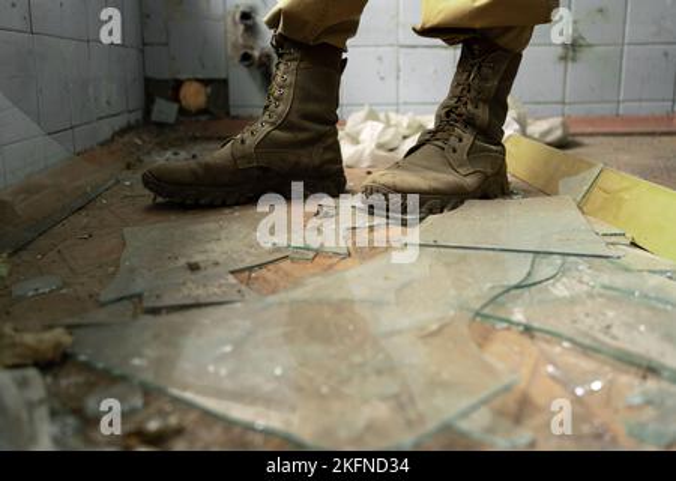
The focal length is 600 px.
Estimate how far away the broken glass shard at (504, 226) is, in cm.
100.1
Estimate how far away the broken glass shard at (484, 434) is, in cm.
50.6
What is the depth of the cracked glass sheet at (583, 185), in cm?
129.4
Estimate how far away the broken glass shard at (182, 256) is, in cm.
93.3
